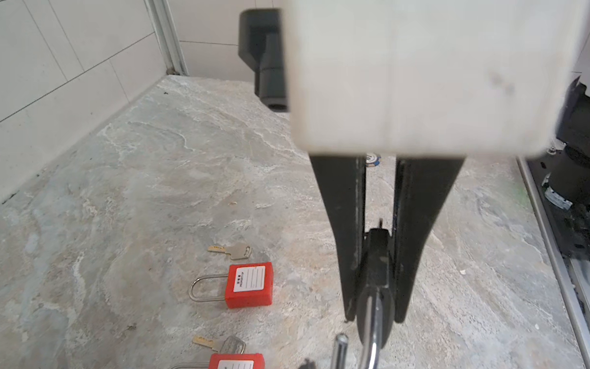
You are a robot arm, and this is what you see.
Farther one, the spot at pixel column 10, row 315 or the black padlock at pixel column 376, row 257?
The spot at pixel column 10, row 315.
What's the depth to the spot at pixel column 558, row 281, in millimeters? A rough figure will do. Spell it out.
Three hundred thirty millimetres.
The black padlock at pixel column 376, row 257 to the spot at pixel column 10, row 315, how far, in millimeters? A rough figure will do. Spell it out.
Four hundred twenty-four millimetres.
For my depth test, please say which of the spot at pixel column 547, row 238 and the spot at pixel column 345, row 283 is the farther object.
The spot at pixel column 547, row 238.
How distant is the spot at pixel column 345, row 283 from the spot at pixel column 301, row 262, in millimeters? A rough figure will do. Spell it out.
Two hundred sixty-eight millimetres.
